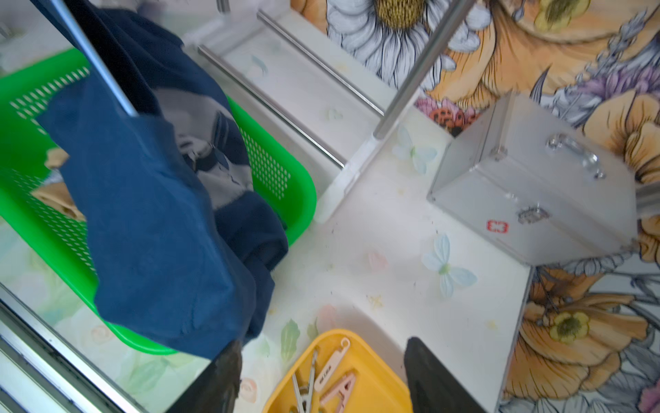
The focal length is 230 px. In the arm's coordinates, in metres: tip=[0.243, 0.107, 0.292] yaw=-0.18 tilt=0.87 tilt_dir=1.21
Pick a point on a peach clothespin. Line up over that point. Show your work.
Peach clothespin: at (342, 389)
Where the gripper would land: (285, 325)
Gap right in the image ≈ 0.084 m
Gap up in the image ≈ -0.075 m
Image right, in the arm's axes = (cos(yaw), sin(yaw)) = (cos(-0.18), sin(-0.18)) = (0.984, -0.179)
Image up, in the arm's axes = (-sin(yaw), cos(yaw)) = (0.179, 0.984)
Move = gap right · image right + gap up · image up = 0.084 · (0.984, -0.179) + (-0.075) · (0.179, 0.984) = (0.069, -0.089) m
Goal = tip + move = (0.243, 0.107) + (0.069, -0.089) = (0.312, 0.018) m
Length of the move = √(0.069² + (-0.089)²) = 0.113 m
Lined up to begin with (within 0.02 m)? 0.113 ≥ 0.02, so no
